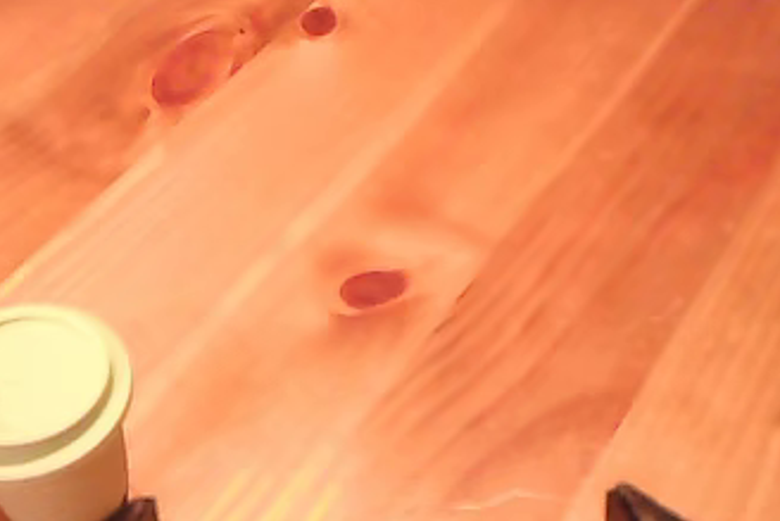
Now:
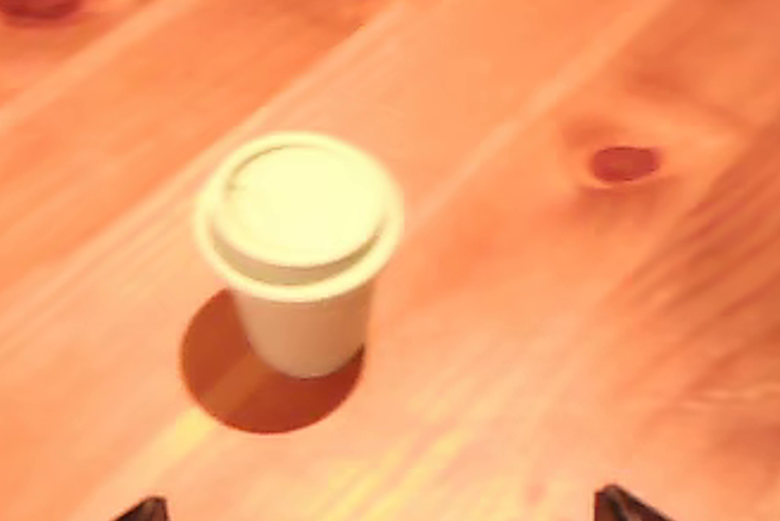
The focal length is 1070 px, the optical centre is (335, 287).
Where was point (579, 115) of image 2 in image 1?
[330, 245]
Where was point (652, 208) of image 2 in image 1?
[401, 329]
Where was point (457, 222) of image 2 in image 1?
[216, 363]
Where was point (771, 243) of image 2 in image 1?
[511, 352]
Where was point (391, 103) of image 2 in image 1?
[150, 250]
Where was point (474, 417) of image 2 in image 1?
out of view
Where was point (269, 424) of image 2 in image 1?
out of view
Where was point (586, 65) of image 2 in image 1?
[335, 195]
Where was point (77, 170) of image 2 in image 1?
out of view
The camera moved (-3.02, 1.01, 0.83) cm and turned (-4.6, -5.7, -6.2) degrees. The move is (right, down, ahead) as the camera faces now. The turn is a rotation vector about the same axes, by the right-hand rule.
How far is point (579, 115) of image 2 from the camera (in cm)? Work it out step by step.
Same point in image 1: (330, 245)
Lens distortion: small
Without the rotation = (330, 245) rotated by (4.6, 5.7, 6.2) degrees = (446, 164)
Parallax in x = 446 - 579 = -133 px
Pixels from centre = 446 - 335 = 111 px
Depth = (focal length * move right - pixels from centre * move ahead) / parallax = (1070 * (-3.02) - 111 * 0.83) / (-133) = (-3231.4 - 92.13) / (-133) = -3323.53 / (-133) = 25.0 cm
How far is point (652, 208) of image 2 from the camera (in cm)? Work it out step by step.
Same point in image 1: (401, 329)
Lens distortion: small
Without the rotation = (401, 329) rotated by (4.6, 5.7, 6.2) degrees = (508, 256)
Parallax in x = 508 - 652 = -144 px
Pixels from centre = 508 - 335 = 173 px
Depth = (focal length * move right - pixels from centre * move ahead) / parallax = (1070 * (-3.02) - 173 * 0.83) / (-144) = (-3231.4 - 143.59) / (-144) = -3374.99 / (-144) = 23.4 cm
